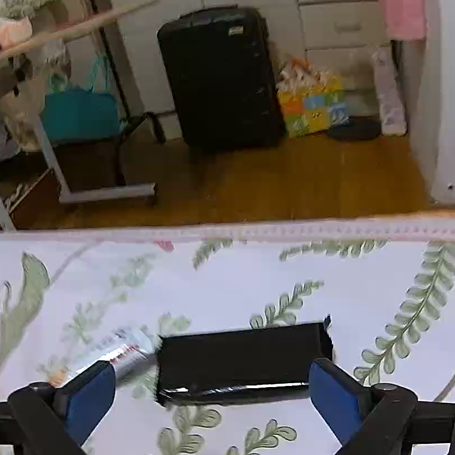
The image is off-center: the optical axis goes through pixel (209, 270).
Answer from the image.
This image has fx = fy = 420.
Q1. Locate the black pouch in 3D relative to the camera. Output x, y, z in mm, where the axes are x right, y down, z forward.
A1. 36, 57, 266

